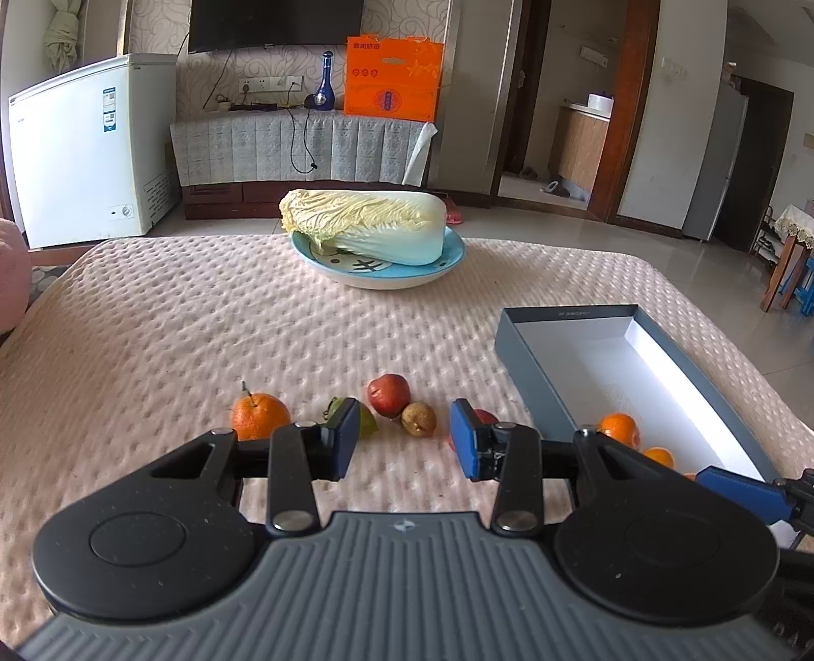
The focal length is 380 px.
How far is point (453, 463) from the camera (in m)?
0.236
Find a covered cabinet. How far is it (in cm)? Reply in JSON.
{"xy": [300, 148], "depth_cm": 150.7}
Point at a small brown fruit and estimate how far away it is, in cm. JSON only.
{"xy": [417, 418], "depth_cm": 24.3}
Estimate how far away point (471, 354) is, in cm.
33.1
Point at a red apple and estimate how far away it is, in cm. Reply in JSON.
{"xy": [389, 394], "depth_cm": 25.0}
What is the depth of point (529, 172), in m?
3.208
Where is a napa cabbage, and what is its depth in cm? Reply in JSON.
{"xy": [364, 224], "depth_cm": 40.0}
